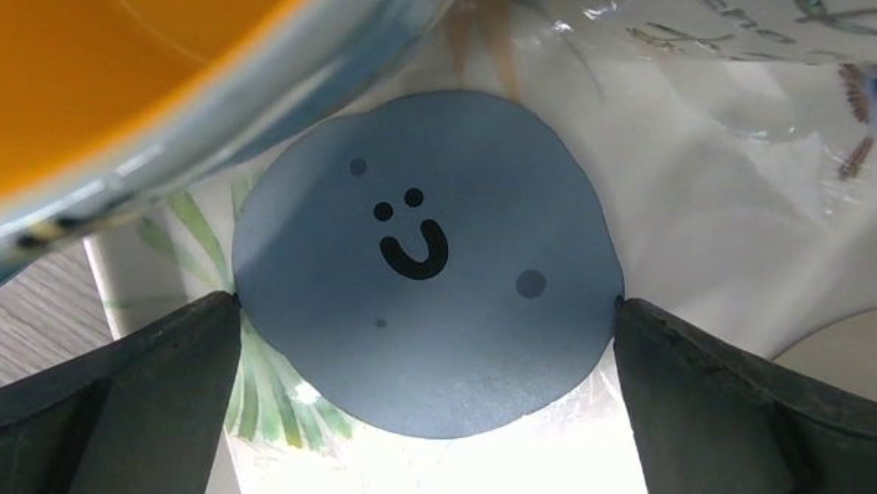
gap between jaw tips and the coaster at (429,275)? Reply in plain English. Distance from the claw tips to the coaster at (429,275) is estimated at 0.009 m.
